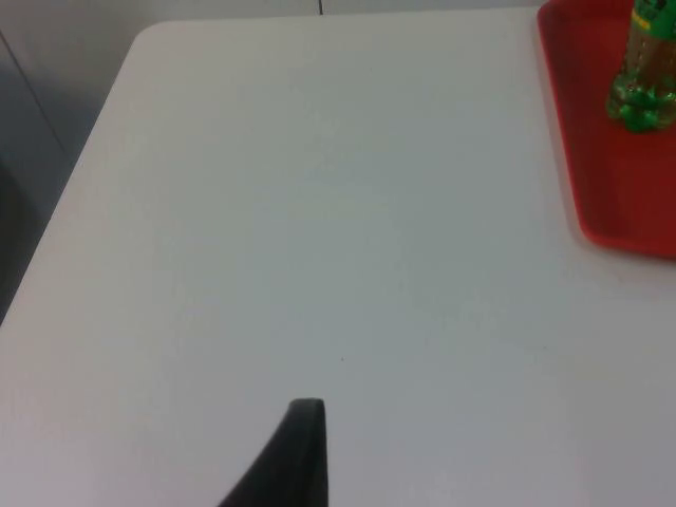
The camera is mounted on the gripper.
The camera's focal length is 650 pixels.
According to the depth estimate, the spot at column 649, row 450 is 39.5 cm from the camera.
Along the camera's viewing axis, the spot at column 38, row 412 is 44.2 cm out.
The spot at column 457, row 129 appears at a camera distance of 59.7 cm.
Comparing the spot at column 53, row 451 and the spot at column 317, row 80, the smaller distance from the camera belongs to the spot at column 53, row 451.
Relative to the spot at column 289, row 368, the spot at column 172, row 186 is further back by 12.6 cm.
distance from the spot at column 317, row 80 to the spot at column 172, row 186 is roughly 19.2 cm
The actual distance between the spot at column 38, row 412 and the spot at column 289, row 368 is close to 17.1 cm.
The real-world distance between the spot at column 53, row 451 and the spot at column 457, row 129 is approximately 42.0 cm.
